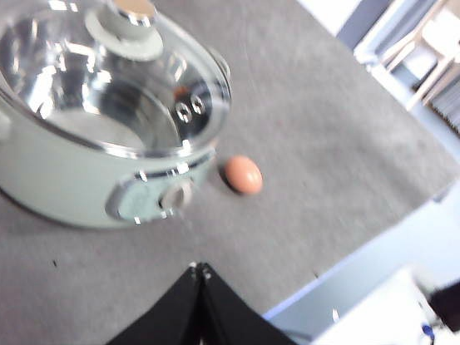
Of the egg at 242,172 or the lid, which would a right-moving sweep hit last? the egg
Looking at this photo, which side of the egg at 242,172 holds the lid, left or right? left
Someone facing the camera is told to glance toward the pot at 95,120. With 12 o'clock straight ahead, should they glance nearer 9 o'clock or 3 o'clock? 3 o'clock
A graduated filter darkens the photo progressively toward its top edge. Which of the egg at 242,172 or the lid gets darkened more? the lid
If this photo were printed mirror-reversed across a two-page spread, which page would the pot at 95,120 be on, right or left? right
